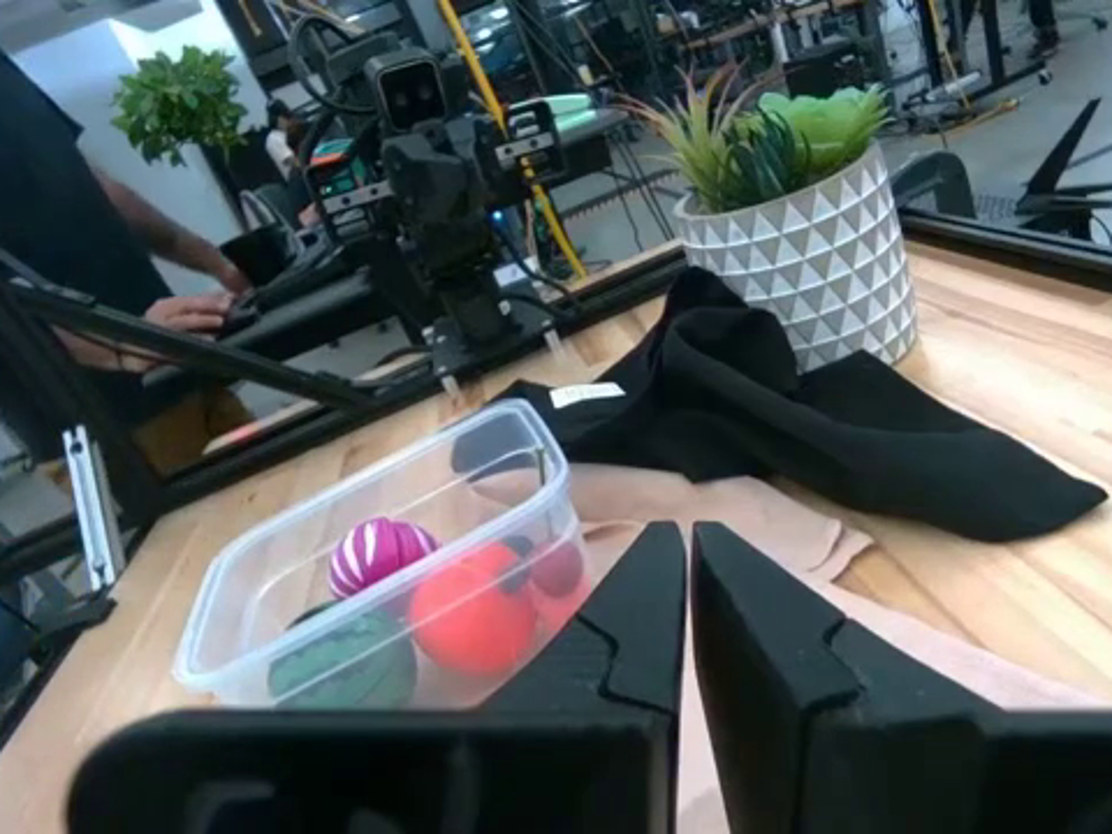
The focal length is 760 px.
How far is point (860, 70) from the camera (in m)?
4.145
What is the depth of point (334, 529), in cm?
38.8
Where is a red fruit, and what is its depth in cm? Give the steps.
Pixel: (476, 633)
Opposite edges: (414, 637), (526, 598)
Span in pixels = √((526 - 414)² + (637 - 598)²) = 119 px
Real span ≈ 4.8 cm
Distance = focal length × real span / span in pixels = 760 × 4.8 / 119 = 30.7 cm
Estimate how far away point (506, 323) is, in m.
0.743
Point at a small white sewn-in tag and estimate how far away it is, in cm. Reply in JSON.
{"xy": [568, 394], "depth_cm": 44.7}
